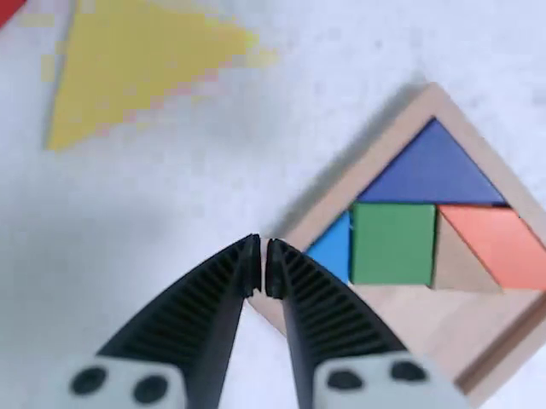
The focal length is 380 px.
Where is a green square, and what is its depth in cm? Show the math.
Pixel: (392, 243)
Edge pixels: (351, 243), (434, 244)
Span in pixels = √((434 − 351)² + (244 − 243)²) = 83 px
Real span ≈ 3.7 cm
Distance = focal length × real span ÷ span in pixels = 380 × 3.7 ÷ 83 = 16.9 cm
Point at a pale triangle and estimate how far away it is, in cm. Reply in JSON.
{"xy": [461, 267], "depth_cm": 16.9}
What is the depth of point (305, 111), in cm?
16.4
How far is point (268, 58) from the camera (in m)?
0.159
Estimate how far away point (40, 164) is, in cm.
15.8
